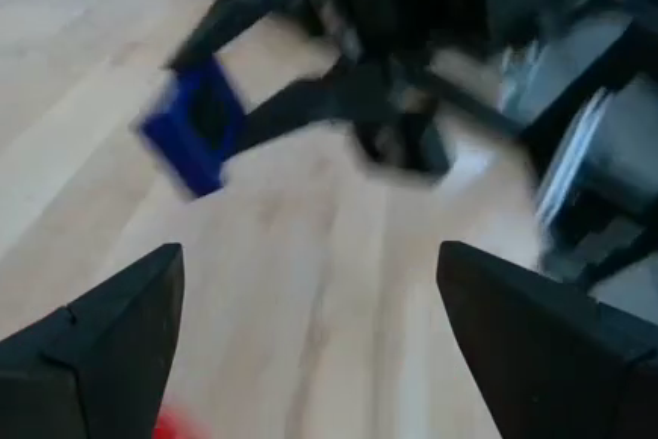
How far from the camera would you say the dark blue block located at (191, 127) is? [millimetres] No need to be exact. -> roughly 181 mm
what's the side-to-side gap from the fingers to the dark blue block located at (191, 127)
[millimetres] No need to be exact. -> 37 mm left
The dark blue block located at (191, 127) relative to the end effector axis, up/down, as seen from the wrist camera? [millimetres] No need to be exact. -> 9 mm up
